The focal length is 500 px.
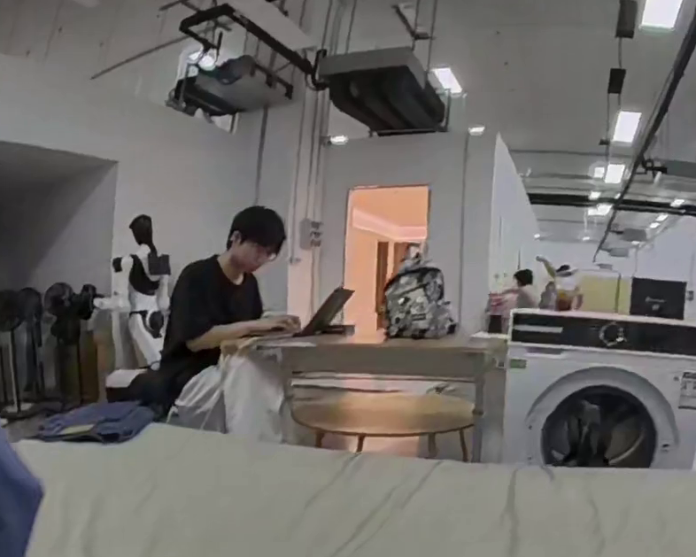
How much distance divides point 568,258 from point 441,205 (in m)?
2.67

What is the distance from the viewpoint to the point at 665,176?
7.01m

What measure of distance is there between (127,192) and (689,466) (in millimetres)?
5446

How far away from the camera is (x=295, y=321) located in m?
1.97

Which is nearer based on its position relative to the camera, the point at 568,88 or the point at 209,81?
the point at 209,81

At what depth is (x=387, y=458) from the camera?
910 millimetres

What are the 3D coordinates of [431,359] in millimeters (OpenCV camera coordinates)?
(264, 254, 1577)

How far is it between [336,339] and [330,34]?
5.89 metres

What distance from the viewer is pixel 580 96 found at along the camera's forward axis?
7777 mm

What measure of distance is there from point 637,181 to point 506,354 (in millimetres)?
7494

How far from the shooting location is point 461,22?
6.95 m

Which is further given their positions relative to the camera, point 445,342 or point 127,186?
point 127,186

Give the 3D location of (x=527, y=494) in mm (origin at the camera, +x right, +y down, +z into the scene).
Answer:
(268, 327, 681)

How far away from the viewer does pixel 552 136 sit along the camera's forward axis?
8.11m

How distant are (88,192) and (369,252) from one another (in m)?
4.04

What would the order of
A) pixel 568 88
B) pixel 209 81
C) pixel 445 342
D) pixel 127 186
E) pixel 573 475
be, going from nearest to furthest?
pixel 573 475 < pixel 445 342 < pixel 127 186 < pixel 209 81 < pixel 568 88

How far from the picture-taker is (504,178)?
22.732 feet

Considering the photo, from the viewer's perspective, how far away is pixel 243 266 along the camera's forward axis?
1.93 metres

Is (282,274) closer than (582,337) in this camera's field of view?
No

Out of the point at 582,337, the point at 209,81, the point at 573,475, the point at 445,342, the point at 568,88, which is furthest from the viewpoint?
the point at 568,88

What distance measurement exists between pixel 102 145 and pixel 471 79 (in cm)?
612.0

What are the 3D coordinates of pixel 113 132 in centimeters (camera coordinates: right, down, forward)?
(-248.7, -162.3, 501.3)

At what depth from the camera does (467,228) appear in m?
6.39
